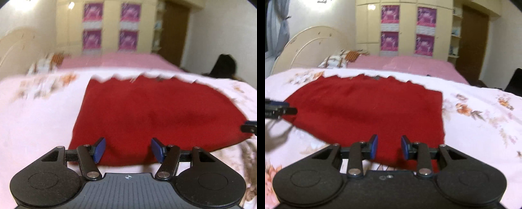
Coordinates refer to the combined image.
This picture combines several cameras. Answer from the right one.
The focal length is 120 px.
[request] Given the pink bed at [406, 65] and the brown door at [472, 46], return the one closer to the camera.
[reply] pink bed
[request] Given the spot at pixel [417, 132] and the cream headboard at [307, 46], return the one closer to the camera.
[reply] spot at pixel [417, 132]
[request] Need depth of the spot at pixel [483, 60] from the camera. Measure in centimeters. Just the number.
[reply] 234.4
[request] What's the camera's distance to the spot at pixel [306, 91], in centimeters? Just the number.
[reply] 29.8
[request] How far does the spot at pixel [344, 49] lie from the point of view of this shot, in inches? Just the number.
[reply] 78.6
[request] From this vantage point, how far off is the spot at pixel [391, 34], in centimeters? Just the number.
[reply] 219.1
